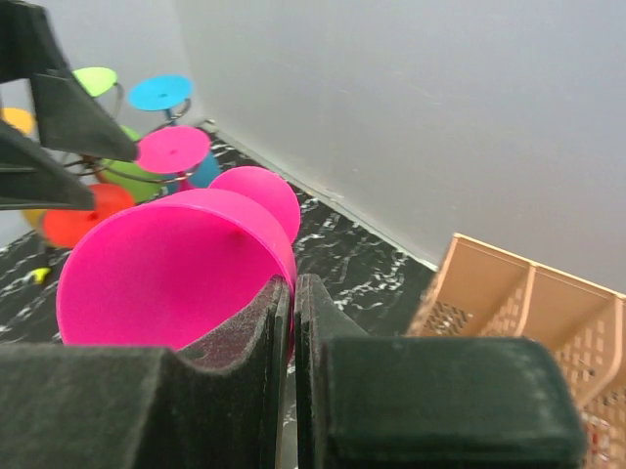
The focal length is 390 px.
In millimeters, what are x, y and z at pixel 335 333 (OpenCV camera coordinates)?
(5, 21, 86)

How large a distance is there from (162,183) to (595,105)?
46.9cm

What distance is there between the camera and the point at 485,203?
0.586 meters

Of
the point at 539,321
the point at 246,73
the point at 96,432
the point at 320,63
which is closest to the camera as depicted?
the point at 96,432

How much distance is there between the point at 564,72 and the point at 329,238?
0.449m

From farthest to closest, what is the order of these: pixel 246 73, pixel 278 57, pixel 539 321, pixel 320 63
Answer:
1. pixel 246 73
2. pixel 278 57
3. pixel 320 63
4. pixel 539 321

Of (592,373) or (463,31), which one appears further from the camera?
(463,31)

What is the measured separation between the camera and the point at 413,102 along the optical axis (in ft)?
1.853

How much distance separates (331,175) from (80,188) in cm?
58.9

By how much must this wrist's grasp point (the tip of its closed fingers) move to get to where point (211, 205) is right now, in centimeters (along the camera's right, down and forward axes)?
(-2.6, -2.8, -2.0)

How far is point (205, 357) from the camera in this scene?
70 millimetres

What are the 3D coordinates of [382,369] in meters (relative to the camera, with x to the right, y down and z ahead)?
(0.006, 0.011, 0.033)

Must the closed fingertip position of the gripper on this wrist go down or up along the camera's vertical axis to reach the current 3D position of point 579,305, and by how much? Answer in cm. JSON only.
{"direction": "down", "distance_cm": 5.4}

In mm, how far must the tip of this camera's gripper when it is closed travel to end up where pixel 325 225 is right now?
619

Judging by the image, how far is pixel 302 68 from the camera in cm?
66.5

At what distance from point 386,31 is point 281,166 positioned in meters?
0.398

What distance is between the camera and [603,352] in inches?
14.01

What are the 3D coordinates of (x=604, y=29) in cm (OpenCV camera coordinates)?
(28.9, -20.7, 37.9)

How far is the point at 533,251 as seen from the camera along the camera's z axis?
1.908 feet

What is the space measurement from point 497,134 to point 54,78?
0.494 m

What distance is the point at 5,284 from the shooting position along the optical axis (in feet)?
2.215

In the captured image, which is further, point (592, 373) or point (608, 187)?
point (608, 187)

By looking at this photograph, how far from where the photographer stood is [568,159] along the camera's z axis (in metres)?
0.471

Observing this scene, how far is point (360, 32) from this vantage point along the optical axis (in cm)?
55.4

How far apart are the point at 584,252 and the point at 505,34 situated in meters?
0.312

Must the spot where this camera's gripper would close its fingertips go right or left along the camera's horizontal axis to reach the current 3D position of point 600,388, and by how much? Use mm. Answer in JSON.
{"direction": "right", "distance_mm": 261}

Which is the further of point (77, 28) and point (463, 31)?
point (77, 28)
